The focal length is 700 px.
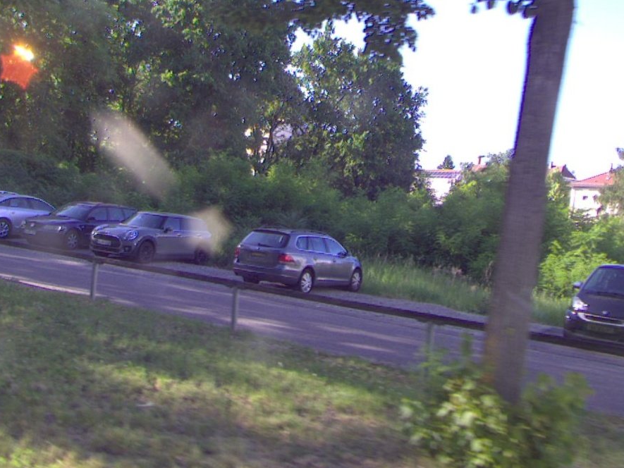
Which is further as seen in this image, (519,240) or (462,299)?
(462,299)

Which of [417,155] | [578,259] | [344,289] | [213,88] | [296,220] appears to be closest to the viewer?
[344,289]

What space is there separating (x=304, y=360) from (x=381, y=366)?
879mm

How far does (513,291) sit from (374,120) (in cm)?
7170

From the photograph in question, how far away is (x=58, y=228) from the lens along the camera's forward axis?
20586 mm

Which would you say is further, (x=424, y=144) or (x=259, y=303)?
(x=424, y=144)

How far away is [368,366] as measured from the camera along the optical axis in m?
7.69

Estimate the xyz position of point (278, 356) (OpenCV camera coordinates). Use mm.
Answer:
(-365, 1299, 7602)

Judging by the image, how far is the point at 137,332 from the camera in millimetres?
7642

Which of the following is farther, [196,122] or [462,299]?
[196,122]

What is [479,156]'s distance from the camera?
179 inches

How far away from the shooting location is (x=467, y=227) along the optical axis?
2685cm

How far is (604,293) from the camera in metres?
13.0

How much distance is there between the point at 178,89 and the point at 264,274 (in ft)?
124

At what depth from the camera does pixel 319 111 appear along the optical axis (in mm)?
75827

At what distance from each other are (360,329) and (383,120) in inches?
2526

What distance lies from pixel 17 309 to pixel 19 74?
44.3m

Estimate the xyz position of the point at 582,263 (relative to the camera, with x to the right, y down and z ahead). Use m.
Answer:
(8.63, 0.93, 22.50)

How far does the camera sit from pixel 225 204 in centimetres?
2887

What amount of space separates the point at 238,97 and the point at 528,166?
164ft

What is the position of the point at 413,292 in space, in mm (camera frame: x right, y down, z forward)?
(2763, 1542, 19091)

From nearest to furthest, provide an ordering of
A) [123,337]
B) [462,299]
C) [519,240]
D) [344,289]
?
[519,240] < [123,337] < [462,299] < [344,289]

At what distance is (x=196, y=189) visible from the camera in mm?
30229
